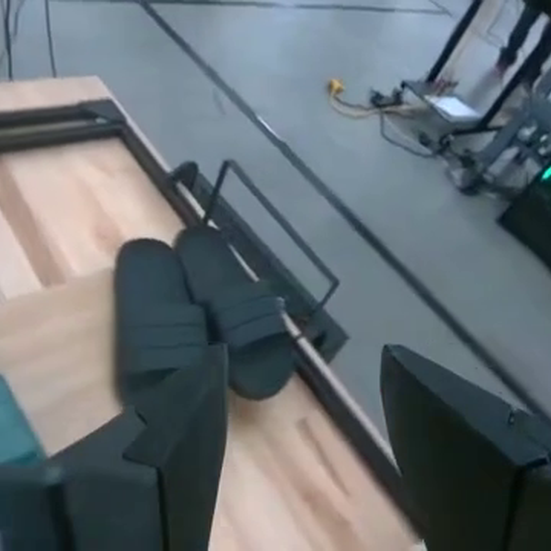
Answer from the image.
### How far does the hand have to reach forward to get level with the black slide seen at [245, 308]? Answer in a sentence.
The fingertips would draw even with the black slide seen at [245, 308] after a forward move of 16.1 in.

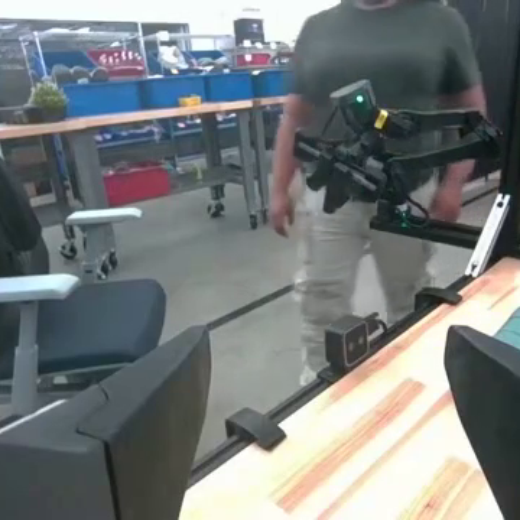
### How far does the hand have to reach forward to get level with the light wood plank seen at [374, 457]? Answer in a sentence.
The fingertips would draw even with the light wood plank seen at [374, 457] after a forward move of 9.1 in.

